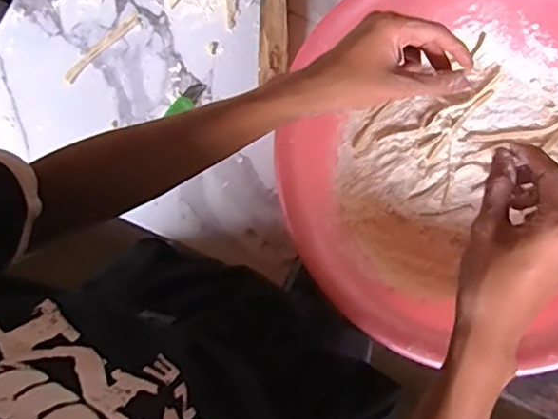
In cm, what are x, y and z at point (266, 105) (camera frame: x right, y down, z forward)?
(-0.8, -7.9, 42.1)

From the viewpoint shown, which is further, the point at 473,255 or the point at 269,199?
the point at 269,199

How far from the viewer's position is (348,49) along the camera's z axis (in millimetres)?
414

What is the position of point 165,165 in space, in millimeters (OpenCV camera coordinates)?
(-86, -37, 450)

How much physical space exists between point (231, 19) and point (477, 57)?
313 mm

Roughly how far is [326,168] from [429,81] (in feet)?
0.722

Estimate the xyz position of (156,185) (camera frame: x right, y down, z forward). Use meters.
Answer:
(-0.094, -0.022, 0.460)

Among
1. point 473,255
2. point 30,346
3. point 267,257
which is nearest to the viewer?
point 30,346

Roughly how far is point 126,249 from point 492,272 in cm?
45.9

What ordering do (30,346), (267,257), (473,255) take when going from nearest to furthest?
(30,346) < (473,255) < (267,257)

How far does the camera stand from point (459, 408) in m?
0.389

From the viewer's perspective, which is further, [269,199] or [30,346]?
[269,199]

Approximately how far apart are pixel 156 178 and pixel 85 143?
5.8 centimetres

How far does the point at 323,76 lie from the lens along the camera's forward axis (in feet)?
1.366

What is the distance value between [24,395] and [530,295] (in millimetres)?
296

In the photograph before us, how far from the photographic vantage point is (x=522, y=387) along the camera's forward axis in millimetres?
628

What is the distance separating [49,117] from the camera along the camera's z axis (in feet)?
2.408

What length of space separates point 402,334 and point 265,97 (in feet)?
0.901

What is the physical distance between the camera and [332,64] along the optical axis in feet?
1.366

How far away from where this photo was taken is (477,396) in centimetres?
38.8

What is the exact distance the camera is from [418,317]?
1.910 ft

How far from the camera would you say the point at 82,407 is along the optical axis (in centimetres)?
31.2
